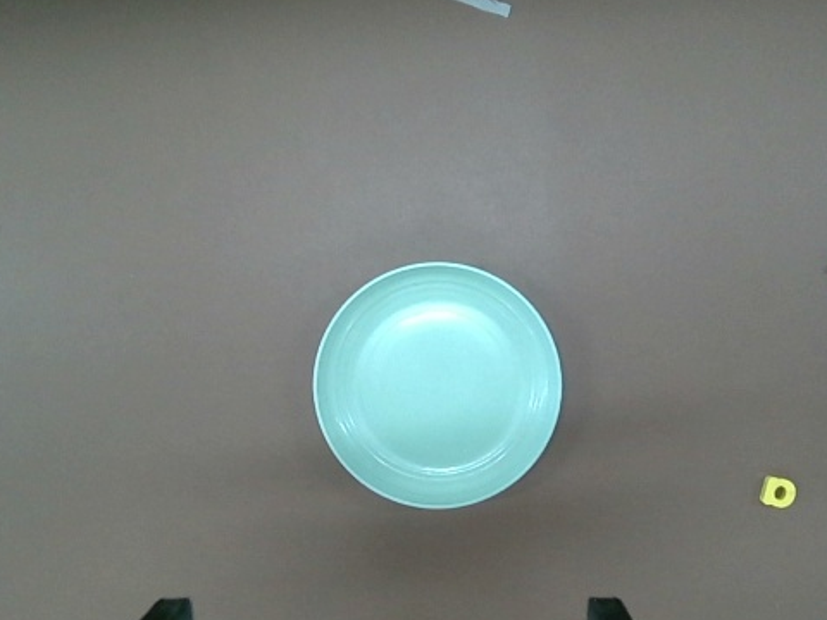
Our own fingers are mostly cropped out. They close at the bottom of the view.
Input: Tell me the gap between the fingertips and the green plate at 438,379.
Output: Approximately 38.3 cm
